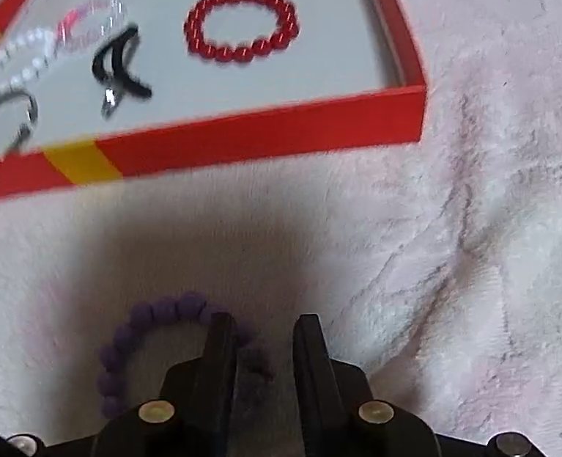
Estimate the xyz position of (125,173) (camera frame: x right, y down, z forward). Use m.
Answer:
(-0.065, -0.023, 0.180)

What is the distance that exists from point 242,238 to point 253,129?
0.040 m

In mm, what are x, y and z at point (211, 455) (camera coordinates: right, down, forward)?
(-12, 42, 75)

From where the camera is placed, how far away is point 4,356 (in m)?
0.153

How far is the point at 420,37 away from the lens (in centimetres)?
21.0

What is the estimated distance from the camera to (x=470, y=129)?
0.576 ft

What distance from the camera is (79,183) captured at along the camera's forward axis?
0.607 feet

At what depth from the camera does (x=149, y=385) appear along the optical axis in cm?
13.9

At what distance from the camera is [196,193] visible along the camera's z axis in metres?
0.175

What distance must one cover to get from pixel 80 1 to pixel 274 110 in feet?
0.746

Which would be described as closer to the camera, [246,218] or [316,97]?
[246,218]

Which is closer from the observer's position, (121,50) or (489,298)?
(489,298)

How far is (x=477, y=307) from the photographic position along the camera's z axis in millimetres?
133

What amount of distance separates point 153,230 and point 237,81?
0.081 metres

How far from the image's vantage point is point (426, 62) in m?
0.200

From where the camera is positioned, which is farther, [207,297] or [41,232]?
[41,232]

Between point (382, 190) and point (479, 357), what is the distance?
70 mm
